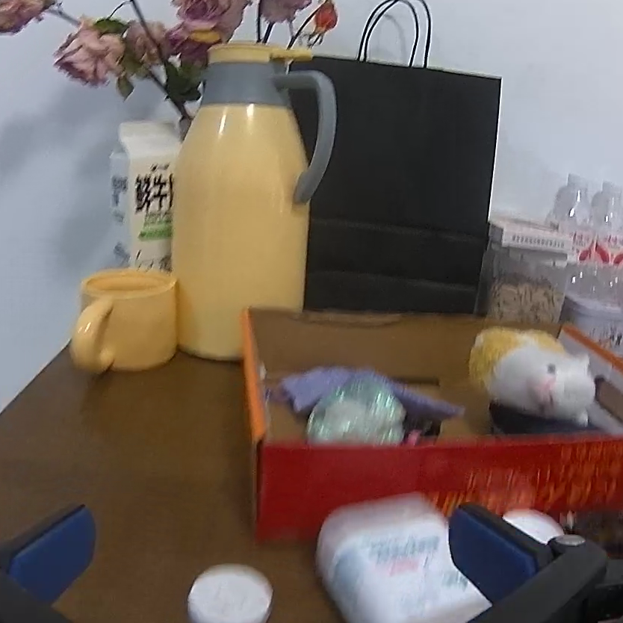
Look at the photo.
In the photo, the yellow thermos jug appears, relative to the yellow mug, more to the right.
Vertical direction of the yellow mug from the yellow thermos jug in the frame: down
